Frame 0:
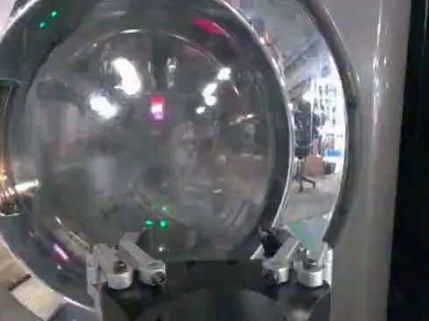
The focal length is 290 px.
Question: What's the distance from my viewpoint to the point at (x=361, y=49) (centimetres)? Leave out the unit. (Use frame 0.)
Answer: 39.3

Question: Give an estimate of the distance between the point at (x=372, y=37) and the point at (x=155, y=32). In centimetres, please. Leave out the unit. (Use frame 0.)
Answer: 28.0

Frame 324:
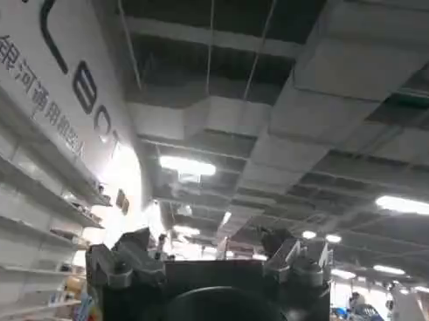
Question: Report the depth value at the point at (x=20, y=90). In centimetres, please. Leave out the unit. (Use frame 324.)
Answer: 203.8

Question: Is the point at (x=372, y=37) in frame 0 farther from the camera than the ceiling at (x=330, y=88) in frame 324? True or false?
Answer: False

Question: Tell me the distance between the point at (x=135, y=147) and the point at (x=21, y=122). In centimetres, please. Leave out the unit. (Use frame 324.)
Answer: 339.2

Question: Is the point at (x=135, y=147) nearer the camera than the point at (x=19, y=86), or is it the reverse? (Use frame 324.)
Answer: point at (x=19, y=86)

